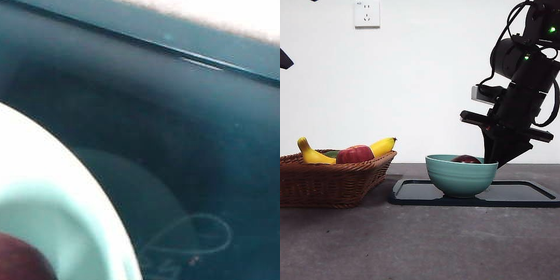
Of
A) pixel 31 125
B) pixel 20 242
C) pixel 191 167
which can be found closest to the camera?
pixel 31 125

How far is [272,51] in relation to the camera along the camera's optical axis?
15.2 cm

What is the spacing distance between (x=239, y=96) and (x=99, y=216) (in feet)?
0.241

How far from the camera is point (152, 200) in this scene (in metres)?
0.155

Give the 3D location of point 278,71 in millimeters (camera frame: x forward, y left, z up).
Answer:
(151, -42, 21)

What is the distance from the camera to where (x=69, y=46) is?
169mm

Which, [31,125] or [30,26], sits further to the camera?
[30,26]

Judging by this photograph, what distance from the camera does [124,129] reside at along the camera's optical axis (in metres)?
0.160

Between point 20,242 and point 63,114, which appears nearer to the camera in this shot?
point 20,242

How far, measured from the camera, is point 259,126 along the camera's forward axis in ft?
0.497

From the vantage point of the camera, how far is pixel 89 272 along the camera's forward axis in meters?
0.127

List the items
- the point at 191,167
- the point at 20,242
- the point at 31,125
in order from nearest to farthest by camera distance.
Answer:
the point at 31,125, the point at 20,242, the point at 191,167

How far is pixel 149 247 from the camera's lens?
6.00 inches

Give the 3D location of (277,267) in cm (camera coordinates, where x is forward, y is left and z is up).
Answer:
(14.4, -4.1, -3.8)

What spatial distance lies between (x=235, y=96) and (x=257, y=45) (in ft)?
0.055

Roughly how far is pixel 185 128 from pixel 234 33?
0.113 feet

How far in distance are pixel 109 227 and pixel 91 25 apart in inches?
3.46

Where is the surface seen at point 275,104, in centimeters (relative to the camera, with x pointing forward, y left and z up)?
(15.2, -4.2, 1.1)

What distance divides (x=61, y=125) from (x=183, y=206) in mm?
49

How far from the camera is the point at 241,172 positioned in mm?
150

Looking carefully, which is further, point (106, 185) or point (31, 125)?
point (106, 185)

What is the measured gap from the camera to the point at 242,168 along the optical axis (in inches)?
5.93

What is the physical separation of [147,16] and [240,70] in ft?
0.116
